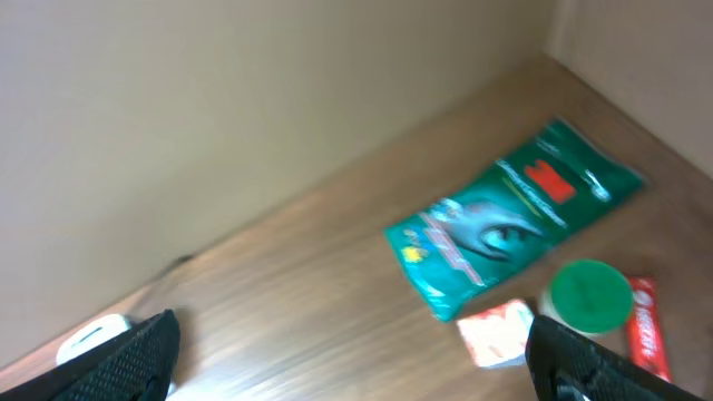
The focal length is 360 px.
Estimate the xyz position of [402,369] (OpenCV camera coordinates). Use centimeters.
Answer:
(5.8, 20.1, 42.5)

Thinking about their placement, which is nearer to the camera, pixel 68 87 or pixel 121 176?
pixel 68 87

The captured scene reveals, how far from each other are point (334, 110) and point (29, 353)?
2.134ft

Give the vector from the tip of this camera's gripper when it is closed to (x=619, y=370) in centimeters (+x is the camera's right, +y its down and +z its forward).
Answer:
(4.9, -0.4, -3.0)

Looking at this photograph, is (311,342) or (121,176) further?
(311,342)

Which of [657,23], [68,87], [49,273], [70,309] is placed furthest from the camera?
[70,309]

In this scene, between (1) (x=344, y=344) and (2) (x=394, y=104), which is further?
(2) (x=394, y=104)

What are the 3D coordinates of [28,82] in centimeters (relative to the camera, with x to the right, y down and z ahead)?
(-27.8, -9.9, 30.7)

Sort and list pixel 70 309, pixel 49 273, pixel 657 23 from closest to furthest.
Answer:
1. pixel 657 23
2. pixel 49 273
3. pixel 70 309

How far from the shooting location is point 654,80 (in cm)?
43.4

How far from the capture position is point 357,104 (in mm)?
495

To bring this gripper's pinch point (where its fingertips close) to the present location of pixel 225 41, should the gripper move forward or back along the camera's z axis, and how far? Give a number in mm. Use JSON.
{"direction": "forward", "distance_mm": 258}

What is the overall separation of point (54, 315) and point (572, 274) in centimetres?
71.9

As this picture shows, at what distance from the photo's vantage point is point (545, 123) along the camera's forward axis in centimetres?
51.2

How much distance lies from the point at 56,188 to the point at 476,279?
1.599 feet

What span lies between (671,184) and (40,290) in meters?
0.838

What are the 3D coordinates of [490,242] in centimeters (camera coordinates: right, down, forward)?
(16.9, 5.3, 44.2)

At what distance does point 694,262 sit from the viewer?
1.269 ft

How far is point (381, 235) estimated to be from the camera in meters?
0.509

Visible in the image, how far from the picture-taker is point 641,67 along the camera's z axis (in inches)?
17.43

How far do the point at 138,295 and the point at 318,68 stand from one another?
46.9 centimetres

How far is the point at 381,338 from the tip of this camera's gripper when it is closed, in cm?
38.1

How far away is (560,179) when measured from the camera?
456 mm

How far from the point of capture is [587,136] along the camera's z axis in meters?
0.485

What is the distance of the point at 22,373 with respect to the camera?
0.587 meters

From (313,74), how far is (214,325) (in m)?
0.379

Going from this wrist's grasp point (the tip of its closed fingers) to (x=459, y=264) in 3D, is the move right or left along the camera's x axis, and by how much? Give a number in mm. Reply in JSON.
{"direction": "right", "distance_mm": 129}
